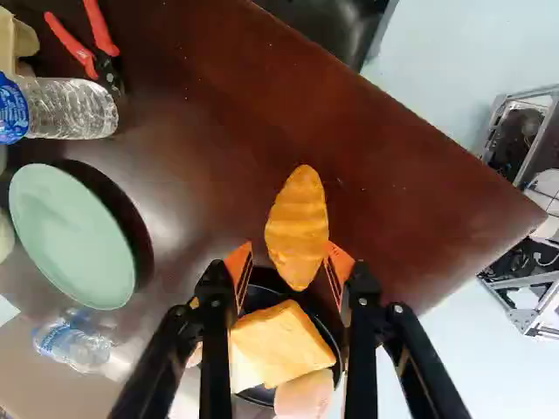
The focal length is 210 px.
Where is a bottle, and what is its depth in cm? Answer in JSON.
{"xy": [71, 108], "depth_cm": 19.6}
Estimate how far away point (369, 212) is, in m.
0.217
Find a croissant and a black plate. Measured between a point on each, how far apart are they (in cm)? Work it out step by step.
Croissant: pixel (298, 223), depth ≈ 19.7 cm
Black plate: pixel (327, 334), depth ≈ 27.1 cm
Difference across the image ≈ 15.4 cm
Depth difference = 27.1 − 19.7 = 7.4 cm
Total distance = √(difference across the image² + depth difference²) = √(15.4² + 7.4²) = 17.1 cm
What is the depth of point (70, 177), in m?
0.274
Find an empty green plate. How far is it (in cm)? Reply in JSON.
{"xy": [74, 236], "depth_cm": 33.3}
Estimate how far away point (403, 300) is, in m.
0.245
